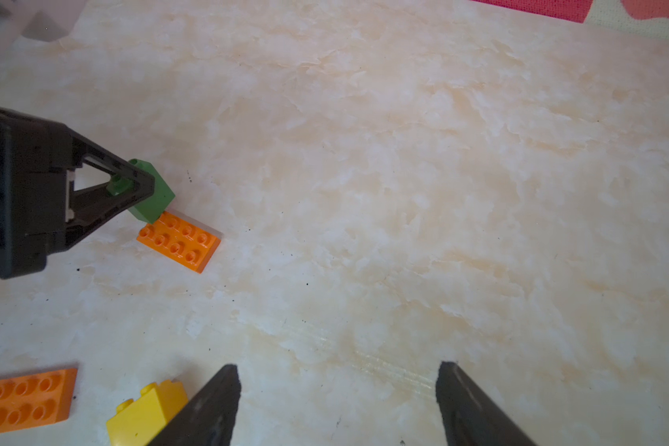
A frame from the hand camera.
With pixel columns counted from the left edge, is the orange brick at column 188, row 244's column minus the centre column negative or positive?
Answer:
negative
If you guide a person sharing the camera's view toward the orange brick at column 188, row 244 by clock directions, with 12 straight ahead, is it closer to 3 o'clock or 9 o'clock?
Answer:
9 o'clock
